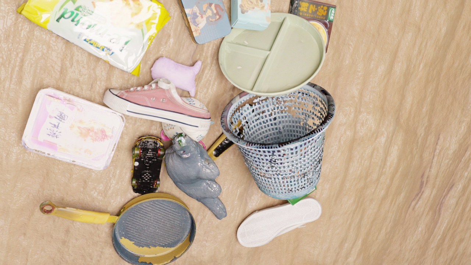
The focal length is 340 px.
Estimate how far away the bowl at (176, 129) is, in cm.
76.9
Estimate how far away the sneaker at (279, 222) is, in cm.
92.1
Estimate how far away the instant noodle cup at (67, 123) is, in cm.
71.3
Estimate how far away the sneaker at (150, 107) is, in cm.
69.7
